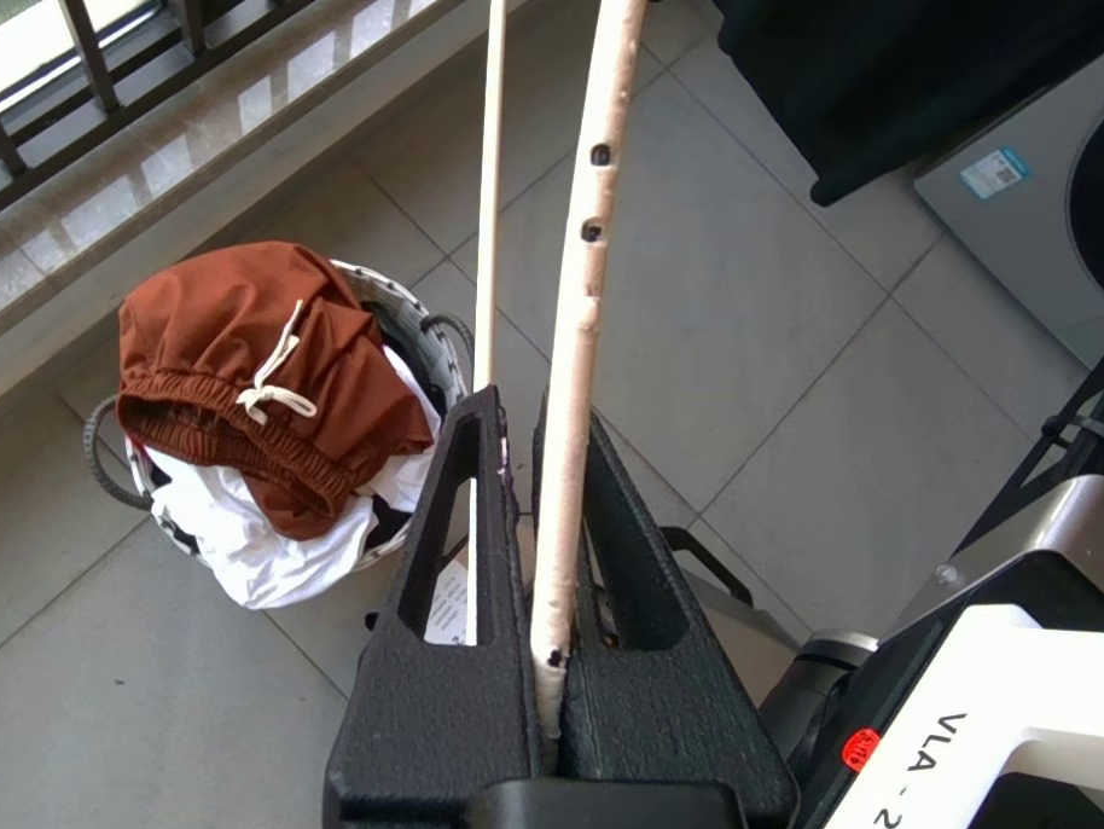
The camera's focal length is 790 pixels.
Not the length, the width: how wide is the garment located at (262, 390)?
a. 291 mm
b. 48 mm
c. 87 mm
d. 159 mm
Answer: a
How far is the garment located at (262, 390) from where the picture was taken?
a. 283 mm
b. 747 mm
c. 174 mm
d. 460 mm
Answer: b
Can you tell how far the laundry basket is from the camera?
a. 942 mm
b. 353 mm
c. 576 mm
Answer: a
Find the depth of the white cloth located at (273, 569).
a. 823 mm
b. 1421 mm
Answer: a
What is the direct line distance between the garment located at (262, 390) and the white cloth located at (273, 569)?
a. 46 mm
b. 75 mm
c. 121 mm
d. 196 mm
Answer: d
